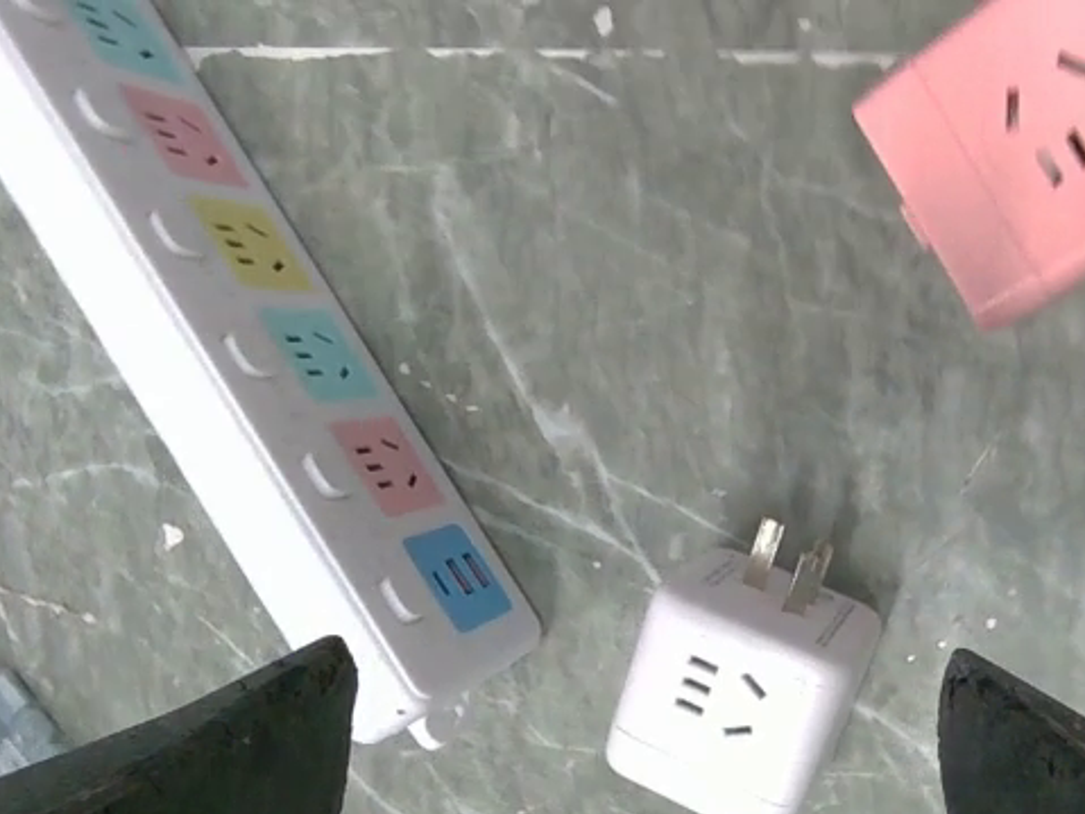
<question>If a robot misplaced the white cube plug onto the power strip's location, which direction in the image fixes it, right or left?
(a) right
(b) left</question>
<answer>(a) right</answer>
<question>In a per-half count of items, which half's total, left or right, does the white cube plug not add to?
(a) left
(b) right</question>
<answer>(a) left</answer>
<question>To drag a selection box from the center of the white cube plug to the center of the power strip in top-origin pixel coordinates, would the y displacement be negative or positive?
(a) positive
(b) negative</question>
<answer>(b) negative</answer>
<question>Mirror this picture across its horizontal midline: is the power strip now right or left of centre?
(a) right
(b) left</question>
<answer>(b) left</answer>
